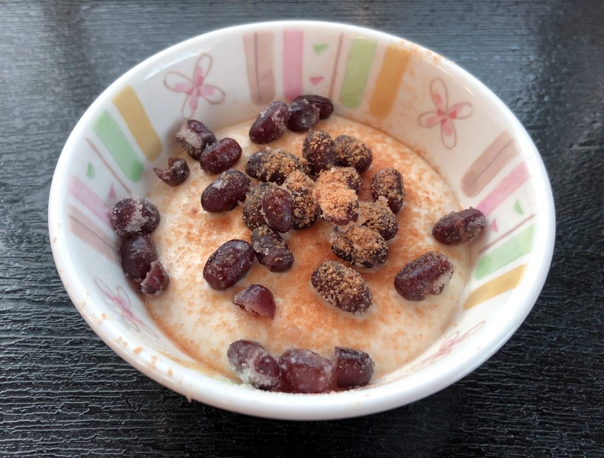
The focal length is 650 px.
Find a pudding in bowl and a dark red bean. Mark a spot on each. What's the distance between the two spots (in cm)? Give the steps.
Pudding in bowl: pixel (309, 248), depth ≈ 14.9 cm
Dark red bean: pixel (275, 165), depth ≈ 15.3 cm
Offset across the image ≈ 2.1 cm
Depth offset = 15.3 − 14.9 = 0.4 cm
Distance = √(offset across the image² + depth offset²) = √(2.1² + 0.4²) = 2.1 cm
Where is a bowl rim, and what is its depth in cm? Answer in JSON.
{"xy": [291, 401], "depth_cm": 11.3}
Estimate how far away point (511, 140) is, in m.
0.148
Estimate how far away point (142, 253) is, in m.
0.143
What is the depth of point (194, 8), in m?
0.227
